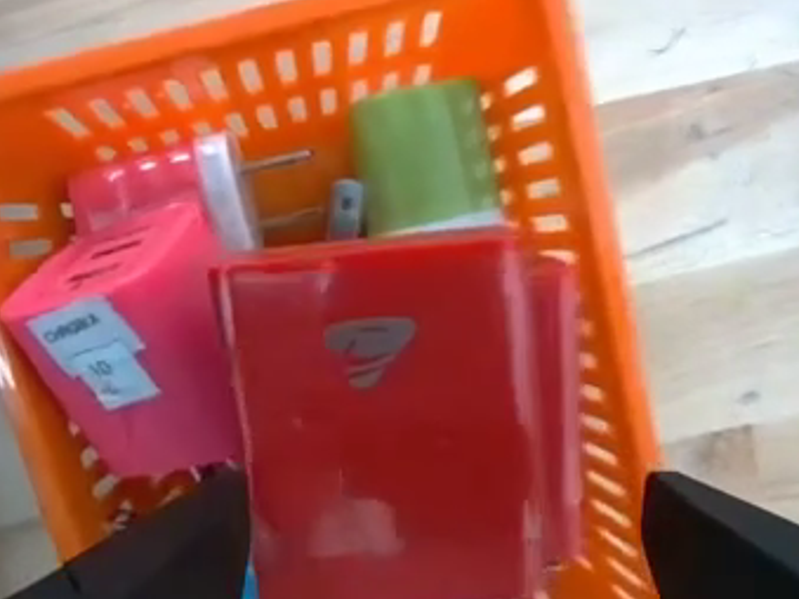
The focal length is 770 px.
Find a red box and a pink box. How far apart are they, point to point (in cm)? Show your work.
Red box: at (390, 416), depth ≈ 10.9 cm
Pink box: at (107, 345), depth ≈ 12.3 cm
Difference in the image plane ≈ 4.7 cm
Depth difference = 12.3 − 10.9 = 1.4 cm
Distance = √(difference in the image plane² + depth difference²) = √(4.7² + 1.4²) = 4.9 cm
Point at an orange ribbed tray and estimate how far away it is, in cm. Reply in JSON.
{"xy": [597, 265], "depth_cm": 13.2}
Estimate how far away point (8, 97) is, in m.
0.12
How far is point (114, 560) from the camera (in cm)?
7.7
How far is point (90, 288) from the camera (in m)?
0.12
